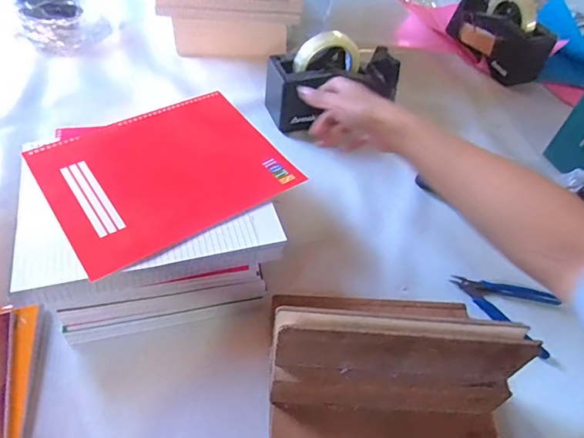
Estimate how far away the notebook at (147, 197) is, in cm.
50.9
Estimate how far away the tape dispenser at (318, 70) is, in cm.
66.9
